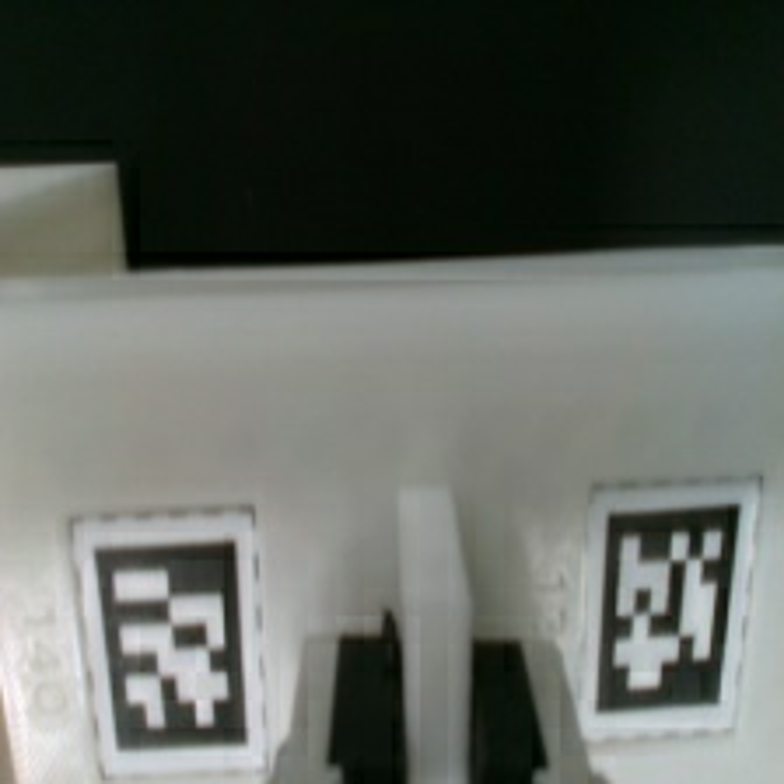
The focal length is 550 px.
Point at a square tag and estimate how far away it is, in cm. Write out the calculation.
Pixel: (169, 603)
Edges: (90, 647), (258, 639)
Size in the image = √((258 - 90)² + (647 - 639)²) = 168 px
Physical size ≈ 2.5 cm
Distance from the camera = focal length · physical size / size in the image = 550 · 2.5 / 168 = 8.2 cm
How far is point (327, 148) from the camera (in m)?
0.127
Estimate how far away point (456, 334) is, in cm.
7.7
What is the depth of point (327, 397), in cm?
7.8
